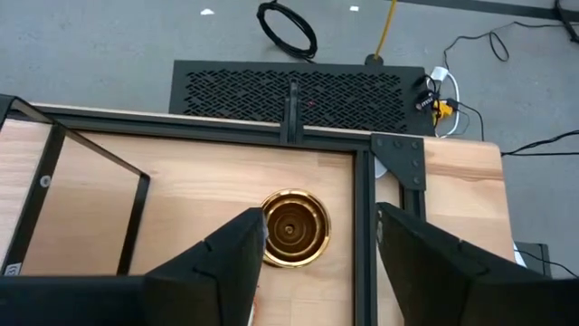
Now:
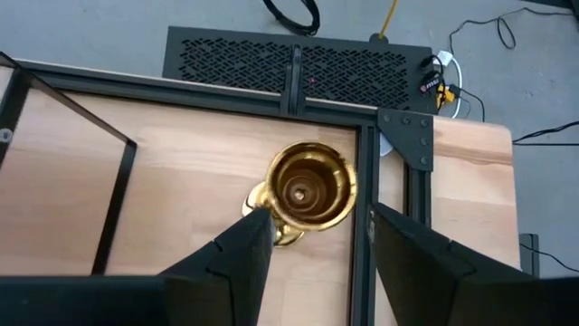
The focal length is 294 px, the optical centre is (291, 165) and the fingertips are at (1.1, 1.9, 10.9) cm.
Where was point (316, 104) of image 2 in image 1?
[313, 132]
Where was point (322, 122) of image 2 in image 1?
[320, 149]
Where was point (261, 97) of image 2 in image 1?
[262, 128]
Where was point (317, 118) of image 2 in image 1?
[316, 145]
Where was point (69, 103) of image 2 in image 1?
[89, 144]
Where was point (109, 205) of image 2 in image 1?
[125, 234]
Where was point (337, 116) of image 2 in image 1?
[334, 142]
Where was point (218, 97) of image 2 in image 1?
[223, 130]
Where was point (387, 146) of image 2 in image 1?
[382, 168]
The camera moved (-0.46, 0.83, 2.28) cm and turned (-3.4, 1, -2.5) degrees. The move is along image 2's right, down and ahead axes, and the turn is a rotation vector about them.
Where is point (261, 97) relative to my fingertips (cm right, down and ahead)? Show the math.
Same point in image 1: (262, 128)
Lens distortion: small
Without the rotation = (262, 128) rotated by (3.4, -1, 2.5) degrees = (259, 109)
Disparity in y = 109 - 97 = 12 px
Pixels from centre = 109 - 165 = -56 px
Depth = (focal length * move down - pixels from centre * move ahead) / disparity = (294 * 0.83 - (-56) * 2.28) / 12 = (244.02 - (-127.68)) / 12 = 371.7 / 12 = 31.0 cm
Right of the camera = (x - centre x) * depth / focal length = (261 - 291) * 31.0 / 294 = -3.2 cm
Down from the camera = (y - centre y) * depth / focal length = (97 - 165) * 31.0 / 294 = -7.2 cm
Offset = (right, down, depth) - fingertips = (-3.2, -7.2, 31.0) - (1.1, 1.9, 10.9) = (-4.3, -9.1, 20.1) cm
Between the fingers? no
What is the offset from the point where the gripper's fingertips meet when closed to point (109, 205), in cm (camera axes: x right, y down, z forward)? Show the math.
Same point in image 1: (125, 234)
Lens distortion: small
Without the rotation = (125, 234) rotated by (3.4, -1, 2.5) degrees = (118, 209)
Disparity in x = 118 - 109 = 9 px, too small to triangulate
Depth: about 28.1 cm
Right of the camera: about -17.7 cm
Down from the camera: about 3.8 cm
Offset = (right, down, depth) - fingertips = (-17.7, 3.8, 28.1) - (1.1, 1.9, 10.9) = (-18.8, 1.9, 17.2) cm
Between the fingers? no
